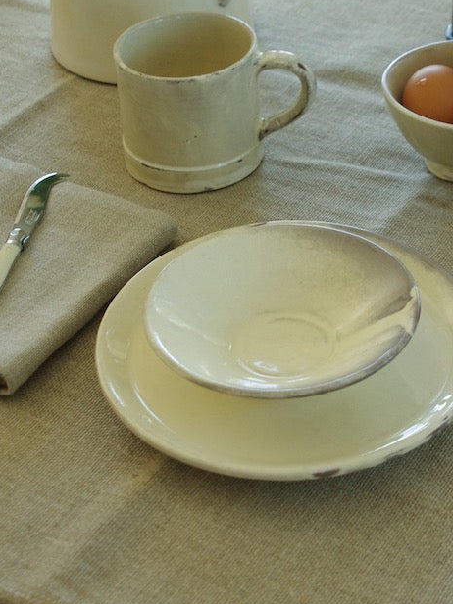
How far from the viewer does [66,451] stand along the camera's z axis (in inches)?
24.6

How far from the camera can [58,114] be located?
89cm

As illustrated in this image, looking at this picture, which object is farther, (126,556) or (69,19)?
(69,19)

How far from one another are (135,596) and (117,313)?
0.59ft

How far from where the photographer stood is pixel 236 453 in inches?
23.3

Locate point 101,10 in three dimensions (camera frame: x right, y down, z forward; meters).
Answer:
(-0.09, -0.22, 0.88)

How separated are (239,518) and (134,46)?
0.36m

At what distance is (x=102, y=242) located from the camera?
0.73 m

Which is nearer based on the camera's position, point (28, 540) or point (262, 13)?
point (28, 540)

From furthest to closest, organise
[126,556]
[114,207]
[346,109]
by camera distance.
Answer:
[346,109], [114,207], [126,556]

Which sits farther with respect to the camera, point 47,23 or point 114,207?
point 47,23

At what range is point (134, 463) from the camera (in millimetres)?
616

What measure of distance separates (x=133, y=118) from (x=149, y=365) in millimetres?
213

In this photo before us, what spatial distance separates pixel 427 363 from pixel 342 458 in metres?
0.08

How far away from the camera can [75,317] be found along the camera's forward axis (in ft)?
2.23

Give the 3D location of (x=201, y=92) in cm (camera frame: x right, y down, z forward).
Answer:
(-2, -13, 76)

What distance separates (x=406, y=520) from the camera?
0.58m

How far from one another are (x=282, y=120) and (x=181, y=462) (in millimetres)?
291

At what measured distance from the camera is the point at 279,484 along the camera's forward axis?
1.96ft

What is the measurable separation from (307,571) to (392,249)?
0.22 metres

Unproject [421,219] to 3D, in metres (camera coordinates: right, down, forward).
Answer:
(0.13, -0.05, 0.77)

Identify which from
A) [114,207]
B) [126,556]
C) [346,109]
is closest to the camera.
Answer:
[126,556]

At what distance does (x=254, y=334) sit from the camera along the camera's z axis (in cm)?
64
